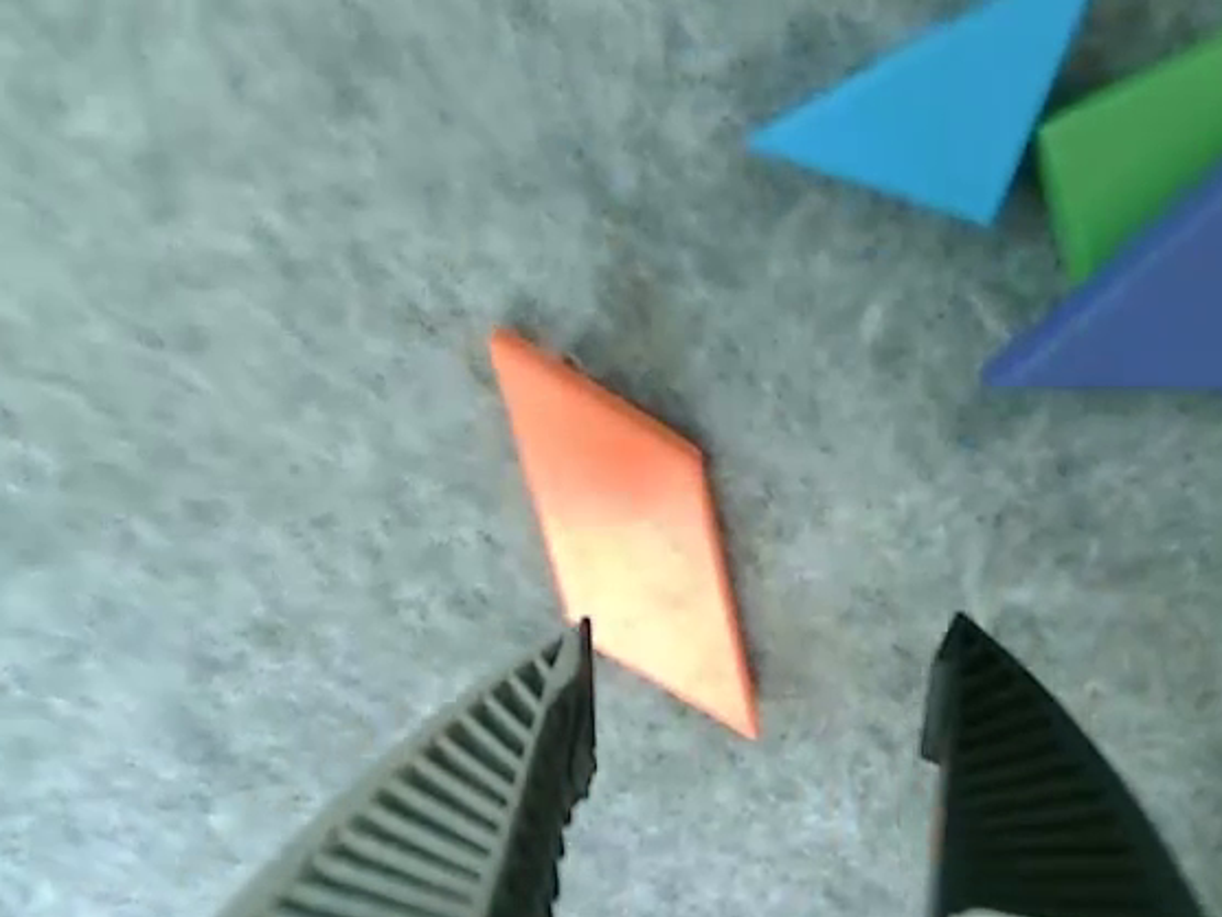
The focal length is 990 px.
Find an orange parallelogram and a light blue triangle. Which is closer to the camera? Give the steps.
Orange parallelogram: pixel (624, 529), depth ~ 14.8 cm
Light blue triangle: pixel (942, 110), depth ~ 12.2 cm
Compare the depths: 12.2 < 14.8
Closer to the camera: light blue triangle
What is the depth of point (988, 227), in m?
0.137
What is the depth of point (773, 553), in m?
0.155
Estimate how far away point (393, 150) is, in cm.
13.5
